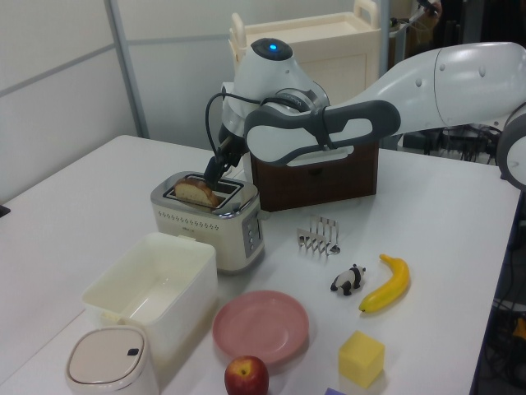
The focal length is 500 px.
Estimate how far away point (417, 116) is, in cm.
70.4
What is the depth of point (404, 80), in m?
0.697
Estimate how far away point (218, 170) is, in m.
0.985
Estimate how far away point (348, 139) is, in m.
0.741
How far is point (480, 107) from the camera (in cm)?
65.7
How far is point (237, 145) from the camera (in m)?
0.968
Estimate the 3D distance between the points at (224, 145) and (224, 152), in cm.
1.8
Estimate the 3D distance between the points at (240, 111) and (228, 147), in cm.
10.2
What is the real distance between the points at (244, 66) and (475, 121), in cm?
37.7
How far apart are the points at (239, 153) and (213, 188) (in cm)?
11.4
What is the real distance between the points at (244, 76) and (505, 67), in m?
0.405
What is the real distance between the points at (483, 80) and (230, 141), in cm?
47.7
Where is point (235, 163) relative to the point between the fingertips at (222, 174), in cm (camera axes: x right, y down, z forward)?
2.8, -2.7, 2.1
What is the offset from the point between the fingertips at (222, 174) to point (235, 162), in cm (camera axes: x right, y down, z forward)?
2.8, -2.8, 1.9
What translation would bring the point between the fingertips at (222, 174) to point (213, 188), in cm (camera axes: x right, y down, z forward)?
-1.6, 3.0, -3.9
